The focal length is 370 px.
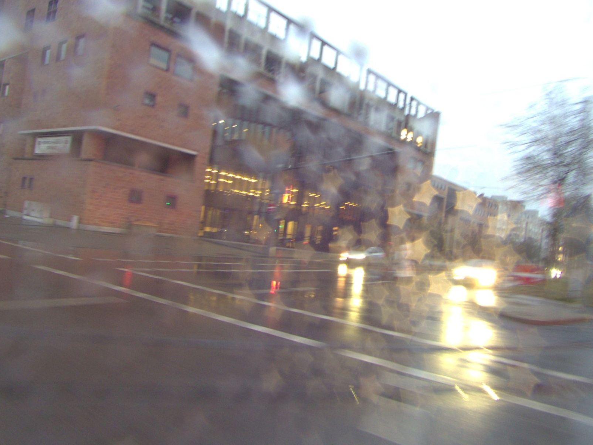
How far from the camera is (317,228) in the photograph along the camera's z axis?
32880mm

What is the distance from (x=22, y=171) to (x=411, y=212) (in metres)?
40.0

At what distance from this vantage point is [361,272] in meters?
25.9

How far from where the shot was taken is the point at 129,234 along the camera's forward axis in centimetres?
2620

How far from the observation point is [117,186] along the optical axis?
25567 mm

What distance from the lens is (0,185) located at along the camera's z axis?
3351 cm

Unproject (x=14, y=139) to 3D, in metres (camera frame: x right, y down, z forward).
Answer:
(-24.38, -6.90, 33.73)

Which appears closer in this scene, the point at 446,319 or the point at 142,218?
the point at 446,319

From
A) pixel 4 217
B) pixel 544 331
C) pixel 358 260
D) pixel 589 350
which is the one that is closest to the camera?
pixel 589 350

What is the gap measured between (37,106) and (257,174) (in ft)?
58.7

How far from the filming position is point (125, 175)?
25827 mm

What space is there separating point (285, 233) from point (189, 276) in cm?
838

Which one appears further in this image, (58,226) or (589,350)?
(58,226)

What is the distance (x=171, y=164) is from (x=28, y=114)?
1203 cm

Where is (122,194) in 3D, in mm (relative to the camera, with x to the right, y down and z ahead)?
(-11760, -1809, 25802)

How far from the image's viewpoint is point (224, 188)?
3008cm

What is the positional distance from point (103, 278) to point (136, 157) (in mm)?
11223

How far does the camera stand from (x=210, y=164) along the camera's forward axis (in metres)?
30.1

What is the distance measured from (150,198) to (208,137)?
6.38 m

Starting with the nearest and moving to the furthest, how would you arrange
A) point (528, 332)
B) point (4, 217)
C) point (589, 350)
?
point (589, 350)
point (528, 332)
point (4, 217)

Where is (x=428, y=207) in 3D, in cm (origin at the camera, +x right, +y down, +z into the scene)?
(1820, -197, 4898)

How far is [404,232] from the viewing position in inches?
1806

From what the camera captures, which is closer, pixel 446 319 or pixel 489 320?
pixel 446 319
